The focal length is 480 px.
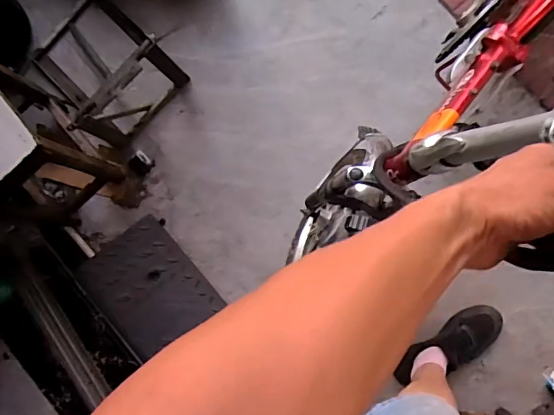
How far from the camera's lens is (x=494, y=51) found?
81.3 centimetres

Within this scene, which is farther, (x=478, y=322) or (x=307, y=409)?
(x=478, y=322)

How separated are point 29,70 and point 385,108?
0.995m

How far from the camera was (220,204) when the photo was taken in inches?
49.09

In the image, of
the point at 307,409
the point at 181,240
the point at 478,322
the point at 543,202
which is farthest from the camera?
the point at 181,240

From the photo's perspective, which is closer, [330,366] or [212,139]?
[330,366]

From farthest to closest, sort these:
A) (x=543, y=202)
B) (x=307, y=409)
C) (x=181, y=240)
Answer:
(x=181, y=240)
(x=543, y=202)
(x=307, y=409)

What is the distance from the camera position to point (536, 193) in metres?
0.310

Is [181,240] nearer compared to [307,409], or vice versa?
[307,409]

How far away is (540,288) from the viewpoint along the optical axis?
45.99 inches

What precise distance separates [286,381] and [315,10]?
4.112ft

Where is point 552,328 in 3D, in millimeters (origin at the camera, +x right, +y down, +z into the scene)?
(674, 298, 1154)

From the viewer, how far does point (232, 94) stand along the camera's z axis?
1.305m

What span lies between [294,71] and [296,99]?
0.074 meters

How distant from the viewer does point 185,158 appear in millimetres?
1302

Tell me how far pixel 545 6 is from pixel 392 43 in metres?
0.473

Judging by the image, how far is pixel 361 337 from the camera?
0.224 m

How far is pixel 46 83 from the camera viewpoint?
1.360m

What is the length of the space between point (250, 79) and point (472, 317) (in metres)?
0.830

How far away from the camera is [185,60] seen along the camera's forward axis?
131.9cm

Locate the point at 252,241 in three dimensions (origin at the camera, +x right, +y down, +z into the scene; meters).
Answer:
(-0.064, 0.093, 1.243)

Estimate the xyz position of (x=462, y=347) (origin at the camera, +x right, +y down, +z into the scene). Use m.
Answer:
(0.432, 0.327, 1.090)

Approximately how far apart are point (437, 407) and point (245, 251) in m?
0.645
